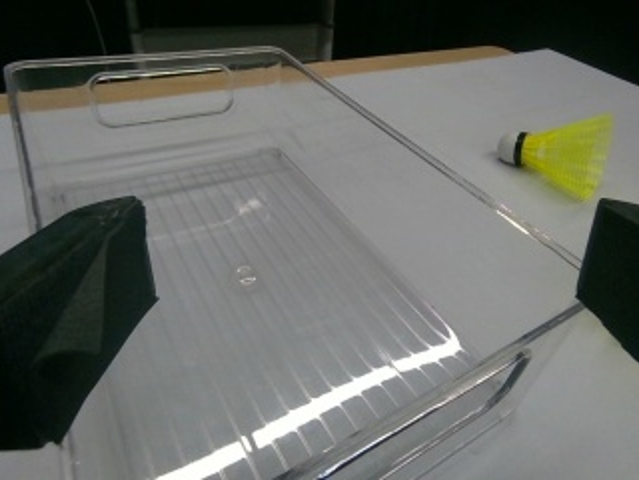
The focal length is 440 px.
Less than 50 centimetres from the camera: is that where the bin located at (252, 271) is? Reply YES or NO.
YES
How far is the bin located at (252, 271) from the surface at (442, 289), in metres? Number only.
0.105
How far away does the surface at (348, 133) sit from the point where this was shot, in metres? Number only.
0.245
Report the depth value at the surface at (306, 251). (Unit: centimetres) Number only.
25.6
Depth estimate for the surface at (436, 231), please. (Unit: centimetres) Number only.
21.0
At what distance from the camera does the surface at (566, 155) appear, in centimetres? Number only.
31.4
